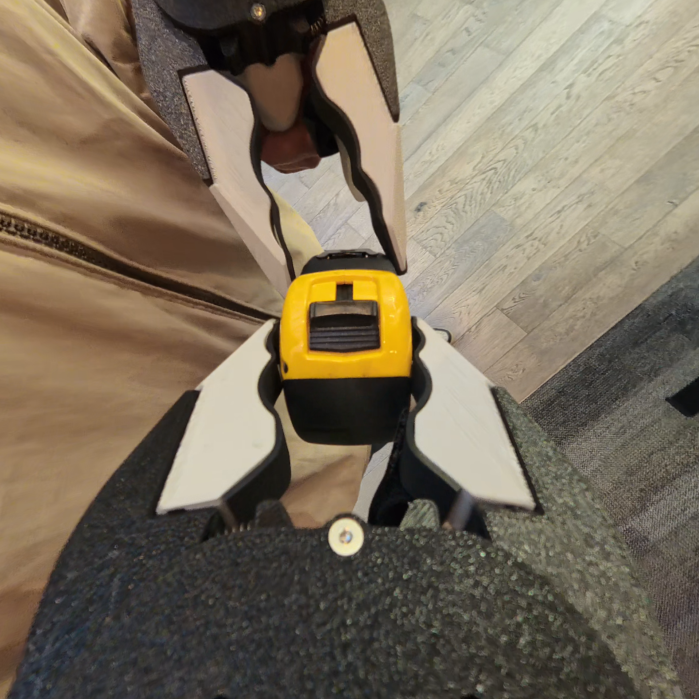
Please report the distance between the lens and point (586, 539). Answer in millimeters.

55 millimeters or so.

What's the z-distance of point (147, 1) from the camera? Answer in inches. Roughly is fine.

That's 4 inches.

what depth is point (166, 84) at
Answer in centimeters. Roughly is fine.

Roughly 12 centimeters.

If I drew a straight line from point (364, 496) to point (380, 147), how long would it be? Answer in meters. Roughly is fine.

Around 1.22 meters.

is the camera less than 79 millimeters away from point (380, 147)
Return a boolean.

false

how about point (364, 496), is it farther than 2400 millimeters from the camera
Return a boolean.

false

